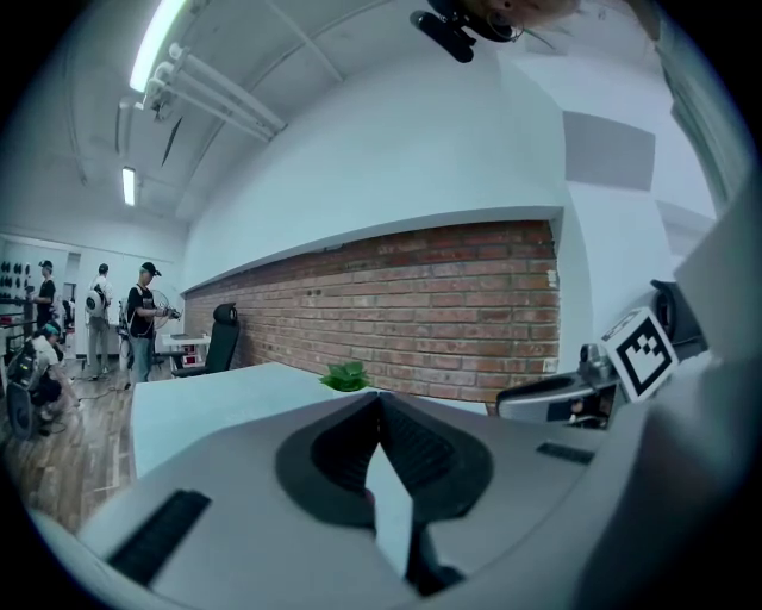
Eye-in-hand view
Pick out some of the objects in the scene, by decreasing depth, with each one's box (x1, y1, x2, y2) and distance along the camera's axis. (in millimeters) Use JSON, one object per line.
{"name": "black office chair", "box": [173, 303, 239, 378], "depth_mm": 1147}
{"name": "green plant", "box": [320, 362, 369, 392], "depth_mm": 545}

